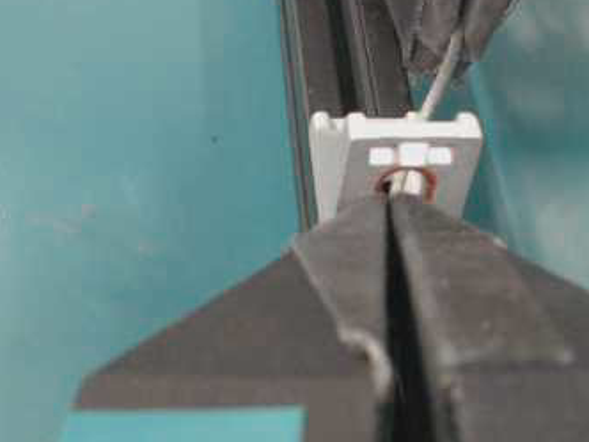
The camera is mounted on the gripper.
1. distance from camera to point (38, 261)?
Estimated at 0.216 metres.
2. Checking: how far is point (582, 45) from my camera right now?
0.273 metres, roughly.
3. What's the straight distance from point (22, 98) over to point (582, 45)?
That's roughly 0.131 metres.
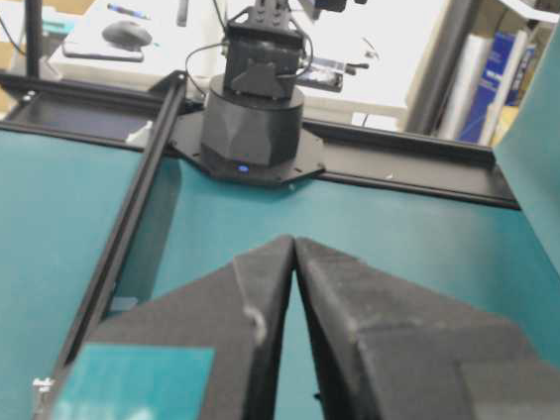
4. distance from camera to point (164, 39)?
Estimated at 1.241 metres.
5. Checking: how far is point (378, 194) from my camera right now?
0.836 metres, roughly.
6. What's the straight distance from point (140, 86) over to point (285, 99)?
That's roughly 0.377 metres.
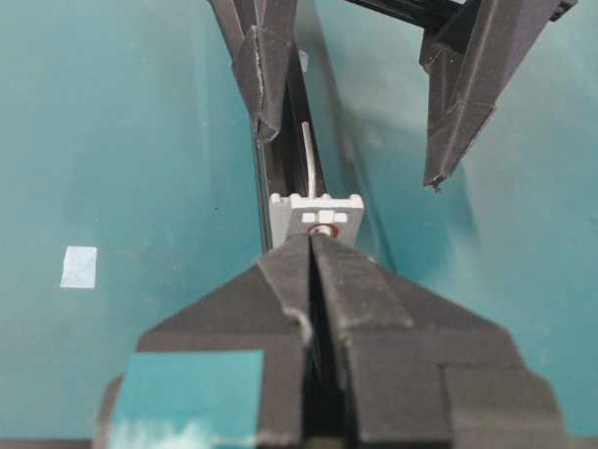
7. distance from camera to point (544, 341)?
Estimated at 0.228 metres.
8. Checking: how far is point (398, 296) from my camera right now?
0.098 metres, roughly.
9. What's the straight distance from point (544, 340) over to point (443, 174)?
That's roughly 0.101 metres.
